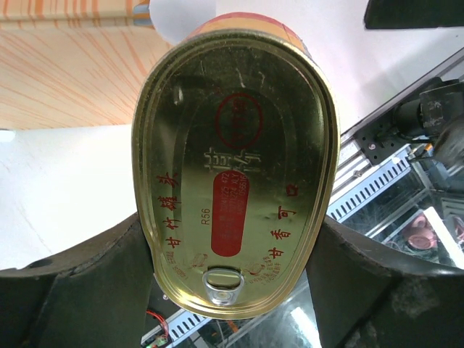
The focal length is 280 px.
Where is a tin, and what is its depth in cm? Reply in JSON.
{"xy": [235, 137], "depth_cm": 9.0}
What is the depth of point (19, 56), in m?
0.19
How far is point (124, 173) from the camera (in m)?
0.46
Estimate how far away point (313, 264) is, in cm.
11.9
